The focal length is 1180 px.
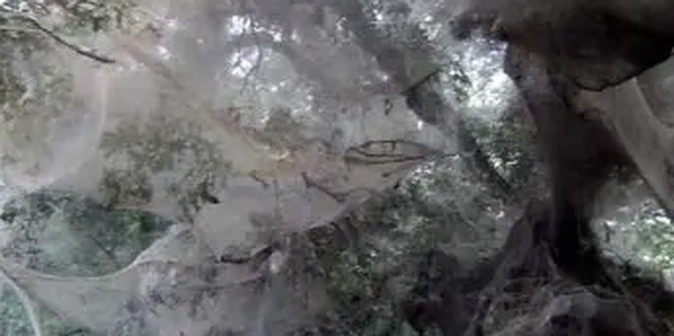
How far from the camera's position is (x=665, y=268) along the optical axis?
449 inches

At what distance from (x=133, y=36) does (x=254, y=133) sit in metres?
1.09

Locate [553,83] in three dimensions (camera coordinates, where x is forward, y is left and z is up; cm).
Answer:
(868, -161, 63)

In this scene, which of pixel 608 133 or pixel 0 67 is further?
pixel 608 133

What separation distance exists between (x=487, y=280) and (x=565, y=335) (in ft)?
4.79

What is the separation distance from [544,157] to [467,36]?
51.5 inches

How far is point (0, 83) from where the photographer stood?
7.09m

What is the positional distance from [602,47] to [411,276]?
2.57 meters

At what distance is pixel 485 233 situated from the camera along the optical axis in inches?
395

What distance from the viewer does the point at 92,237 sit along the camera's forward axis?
431 inches

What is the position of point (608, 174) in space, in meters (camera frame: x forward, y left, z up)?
(9.27, -2.16, -0.05)

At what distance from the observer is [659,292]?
1011cm

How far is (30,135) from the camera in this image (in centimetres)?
733

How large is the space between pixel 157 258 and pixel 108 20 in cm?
275

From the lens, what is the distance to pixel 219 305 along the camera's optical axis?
28.8ft

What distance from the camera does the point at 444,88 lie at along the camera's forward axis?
29.4 ft

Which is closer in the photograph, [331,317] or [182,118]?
[182,118]

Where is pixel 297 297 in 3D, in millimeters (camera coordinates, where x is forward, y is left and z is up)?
(8921, 292, -981)

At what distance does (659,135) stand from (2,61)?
4.59 metres

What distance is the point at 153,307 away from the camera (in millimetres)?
8644
